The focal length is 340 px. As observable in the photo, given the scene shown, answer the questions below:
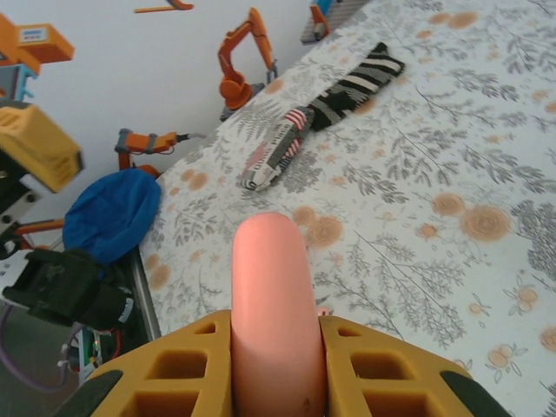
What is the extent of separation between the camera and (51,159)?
0.620 ft

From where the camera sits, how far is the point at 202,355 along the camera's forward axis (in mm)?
71

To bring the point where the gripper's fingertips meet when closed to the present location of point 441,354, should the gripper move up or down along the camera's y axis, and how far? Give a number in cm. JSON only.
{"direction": "down", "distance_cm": 9.4}

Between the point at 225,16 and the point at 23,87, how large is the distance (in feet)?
1.229

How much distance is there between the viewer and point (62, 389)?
0.480m

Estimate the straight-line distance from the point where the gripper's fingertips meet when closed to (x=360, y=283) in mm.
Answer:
291

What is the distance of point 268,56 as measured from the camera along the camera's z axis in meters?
0.737

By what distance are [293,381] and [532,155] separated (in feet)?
1.308

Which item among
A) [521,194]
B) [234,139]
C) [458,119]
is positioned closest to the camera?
[521,194]

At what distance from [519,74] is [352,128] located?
213 mm

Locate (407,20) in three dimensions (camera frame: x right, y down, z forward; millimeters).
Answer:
(224, -326, 590)

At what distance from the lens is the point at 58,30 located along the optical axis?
1.801ft

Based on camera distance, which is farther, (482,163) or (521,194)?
(482,163)

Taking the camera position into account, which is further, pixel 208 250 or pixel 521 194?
pixel 208 250

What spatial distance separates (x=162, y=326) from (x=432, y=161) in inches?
16.13

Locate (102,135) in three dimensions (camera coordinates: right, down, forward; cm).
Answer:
(-34.6, -14.2, 66.5)

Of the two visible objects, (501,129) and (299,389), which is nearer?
(299,389)

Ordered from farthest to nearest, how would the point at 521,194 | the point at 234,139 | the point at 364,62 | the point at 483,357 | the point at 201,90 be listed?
the point at 201,90 → the point at 234,139 → the point at 364,62 → the point at 521,194 → the point at 483,357

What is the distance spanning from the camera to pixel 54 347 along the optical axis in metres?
0.536

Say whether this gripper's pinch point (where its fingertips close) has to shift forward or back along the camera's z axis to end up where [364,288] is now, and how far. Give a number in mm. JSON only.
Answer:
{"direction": "forward", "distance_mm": 269}

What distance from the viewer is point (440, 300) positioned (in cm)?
32.1

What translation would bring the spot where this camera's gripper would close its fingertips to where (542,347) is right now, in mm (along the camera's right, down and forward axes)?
(208, 76, 175)

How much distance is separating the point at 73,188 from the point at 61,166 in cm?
56.8

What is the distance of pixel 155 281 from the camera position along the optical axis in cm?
52.0

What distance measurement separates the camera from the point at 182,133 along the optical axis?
741mm

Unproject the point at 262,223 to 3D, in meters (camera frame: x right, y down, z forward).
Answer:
(-0.004, 0.004, 0.095)

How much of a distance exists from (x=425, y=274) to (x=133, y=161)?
61.6 cm
